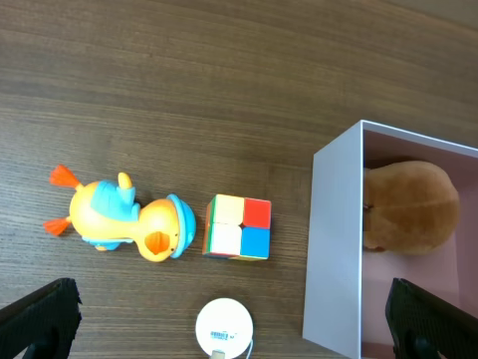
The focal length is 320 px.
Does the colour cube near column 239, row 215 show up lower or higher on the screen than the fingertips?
higher
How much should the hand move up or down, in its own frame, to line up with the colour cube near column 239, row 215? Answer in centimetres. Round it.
down 8 centimetres
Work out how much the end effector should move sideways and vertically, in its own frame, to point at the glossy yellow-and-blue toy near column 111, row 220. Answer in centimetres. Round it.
left 10 centimetres, then down 7 centimetres
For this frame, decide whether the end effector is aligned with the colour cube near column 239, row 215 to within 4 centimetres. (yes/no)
no
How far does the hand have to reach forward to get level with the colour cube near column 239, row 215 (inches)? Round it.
around 6 inches
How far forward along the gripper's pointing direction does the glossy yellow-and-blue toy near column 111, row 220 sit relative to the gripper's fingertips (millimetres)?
around 142 millimetres
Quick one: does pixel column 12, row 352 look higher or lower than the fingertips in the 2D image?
lower
